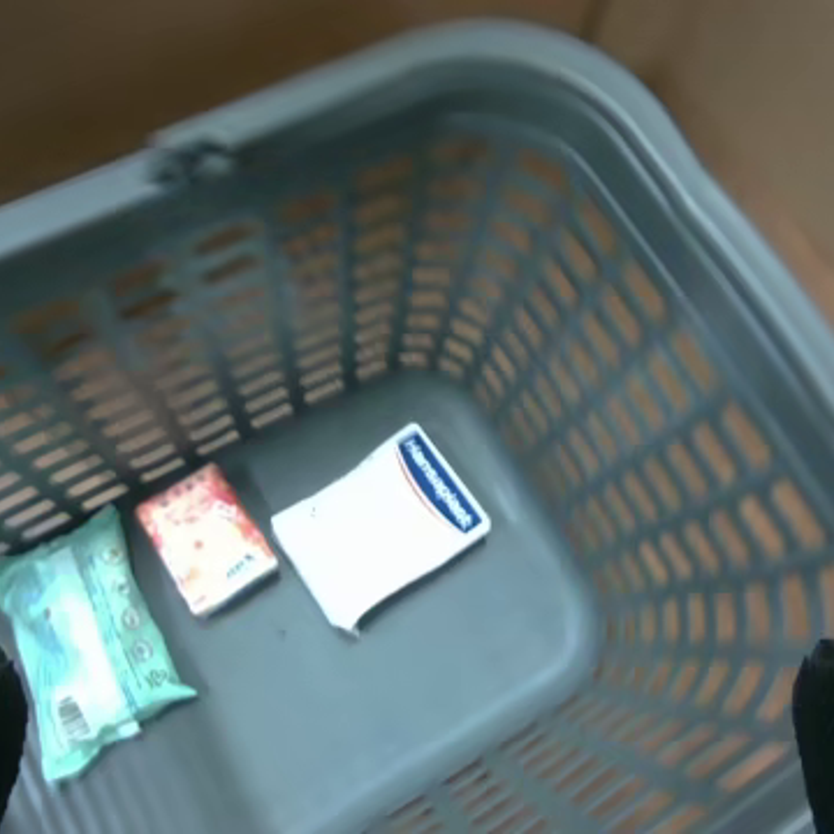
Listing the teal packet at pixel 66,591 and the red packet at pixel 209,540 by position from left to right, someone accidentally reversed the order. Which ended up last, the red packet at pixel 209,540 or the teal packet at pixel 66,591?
the teal packet
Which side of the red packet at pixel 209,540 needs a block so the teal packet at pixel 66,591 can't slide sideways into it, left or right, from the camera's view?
left
